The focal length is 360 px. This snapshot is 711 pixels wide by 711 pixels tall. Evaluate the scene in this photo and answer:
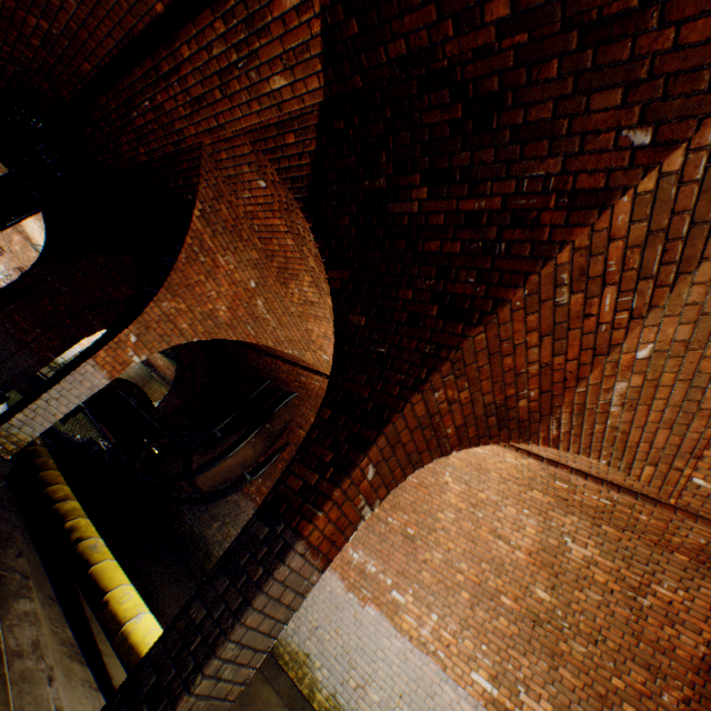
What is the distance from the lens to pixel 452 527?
623 centimetres

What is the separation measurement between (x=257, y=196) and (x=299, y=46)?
1934mm

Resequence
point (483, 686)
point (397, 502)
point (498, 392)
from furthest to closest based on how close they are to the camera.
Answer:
point (397, 502) → point (483, 686) → point (498, 392)

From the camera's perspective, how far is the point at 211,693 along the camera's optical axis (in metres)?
2.00

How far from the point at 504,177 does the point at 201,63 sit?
2.96m

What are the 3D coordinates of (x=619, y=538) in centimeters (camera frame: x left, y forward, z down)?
(-338, 455, 234)

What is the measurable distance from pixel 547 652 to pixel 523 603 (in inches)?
23.2

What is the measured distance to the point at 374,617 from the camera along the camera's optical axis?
6125mm

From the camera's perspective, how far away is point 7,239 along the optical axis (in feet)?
60.2

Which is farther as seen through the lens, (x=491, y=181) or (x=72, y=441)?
(x=72, y=441)

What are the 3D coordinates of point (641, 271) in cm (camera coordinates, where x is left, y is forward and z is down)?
(-172, 213, -50)

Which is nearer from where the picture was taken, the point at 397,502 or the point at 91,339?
the point at 397,502

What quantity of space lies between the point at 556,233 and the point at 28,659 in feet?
16.0

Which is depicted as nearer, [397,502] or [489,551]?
[489,551]

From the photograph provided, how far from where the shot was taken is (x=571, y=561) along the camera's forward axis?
5.06m

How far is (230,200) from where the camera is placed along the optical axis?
4.68 metres

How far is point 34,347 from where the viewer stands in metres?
8.54

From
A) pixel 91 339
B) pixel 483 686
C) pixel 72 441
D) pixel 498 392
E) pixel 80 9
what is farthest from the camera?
pixel 91 339

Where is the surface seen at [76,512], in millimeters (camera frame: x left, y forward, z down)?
(4071, 5180, 2290)

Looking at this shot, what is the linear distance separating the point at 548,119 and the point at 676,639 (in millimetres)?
6050

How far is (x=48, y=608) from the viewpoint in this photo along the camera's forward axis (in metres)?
3.90

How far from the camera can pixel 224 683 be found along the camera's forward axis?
206 cm

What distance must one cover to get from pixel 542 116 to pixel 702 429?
2.74 meters
